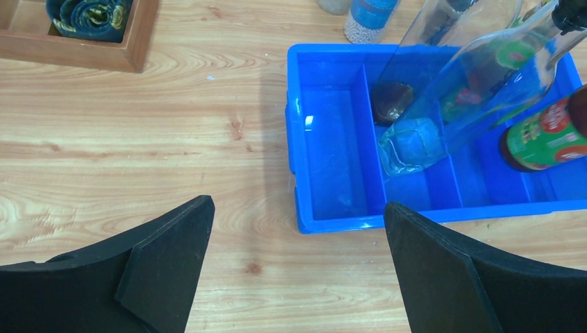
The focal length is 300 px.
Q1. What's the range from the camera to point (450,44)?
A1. About 0.261m

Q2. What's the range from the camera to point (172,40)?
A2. About 0.402m

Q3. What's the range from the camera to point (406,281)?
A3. About 0.119m

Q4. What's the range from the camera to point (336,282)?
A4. About 0.338m

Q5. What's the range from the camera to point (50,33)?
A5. About 0.336m

